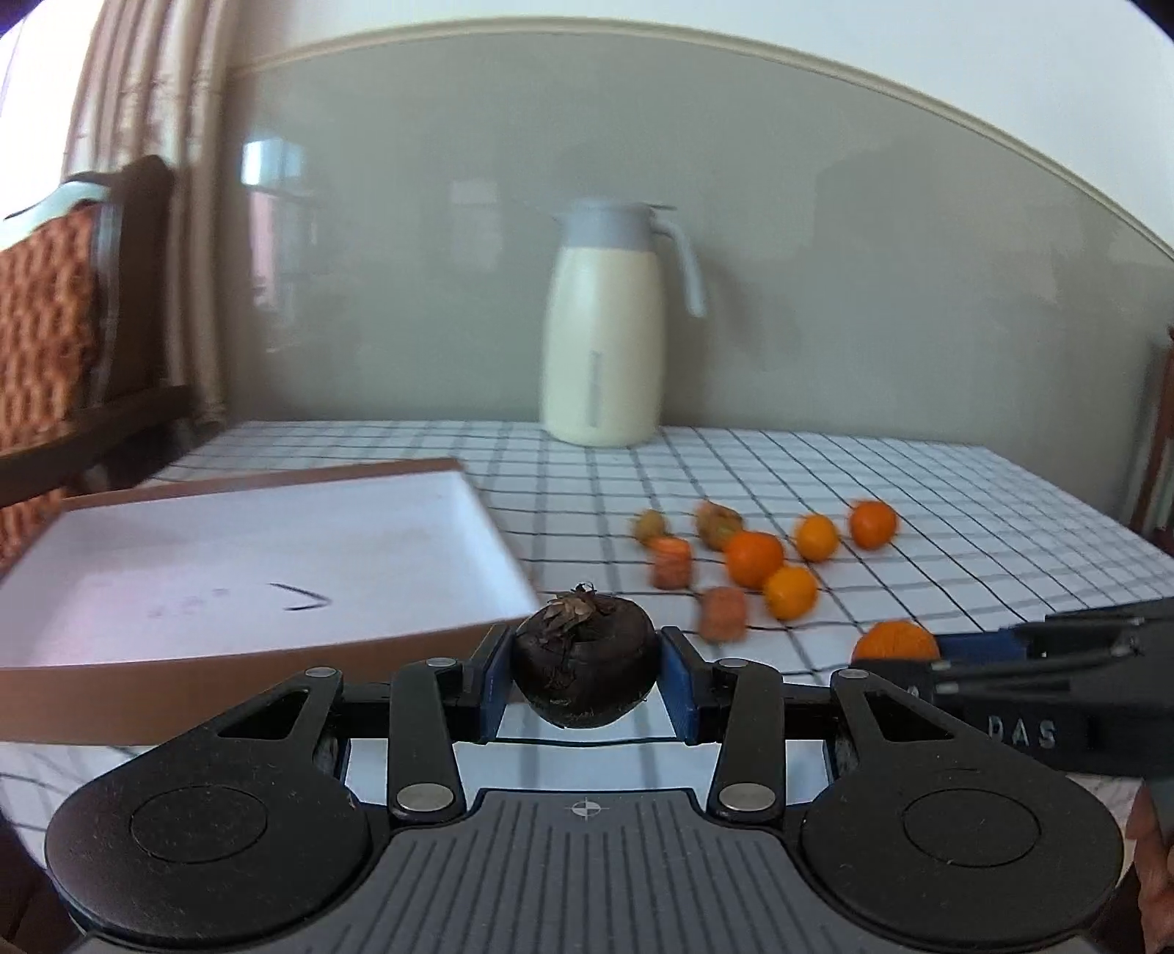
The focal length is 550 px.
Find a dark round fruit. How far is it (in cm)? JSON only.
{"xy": [585, 660], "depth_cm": 12.7}
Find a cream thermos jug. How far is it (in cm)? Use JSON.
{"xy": [605, 306], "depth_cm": 54.6}
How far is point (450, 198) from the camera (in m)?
0.611
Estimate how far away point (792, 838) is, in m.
0.054
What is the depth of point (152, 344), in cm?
55.1
